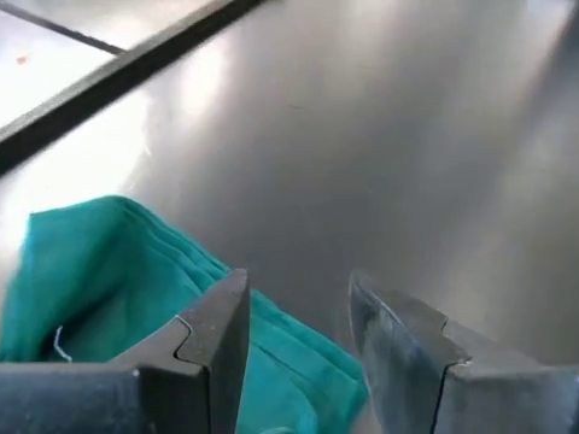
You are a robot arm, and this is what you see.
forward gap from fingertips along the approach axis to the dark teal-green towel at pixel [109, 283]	105 mm
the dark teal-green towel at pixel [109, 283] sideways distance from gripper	104 mm to the left
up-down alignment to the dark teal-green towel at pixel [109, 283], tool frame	57 mm down
